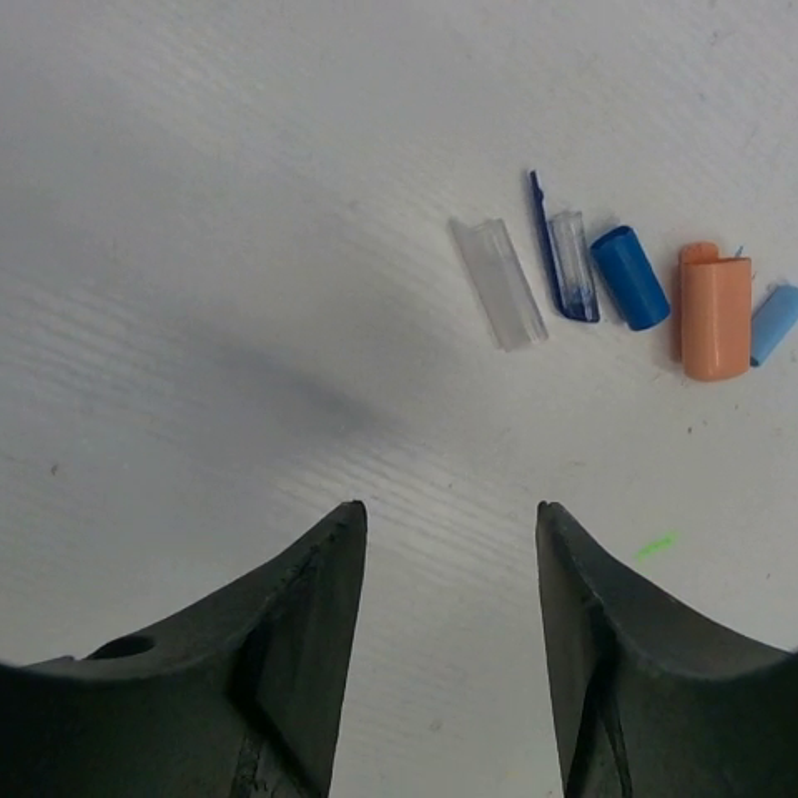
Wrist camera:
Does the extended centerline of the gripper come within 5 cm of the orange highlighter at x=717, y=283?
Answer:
Nope.
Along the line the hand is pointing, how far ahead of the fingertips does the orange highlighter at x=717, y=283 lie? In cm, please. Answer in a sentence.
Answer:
The forward offset of the orange highlighter at x=717, y=283 from the gripper's fingertips along the tool axis is 8.4 cm.
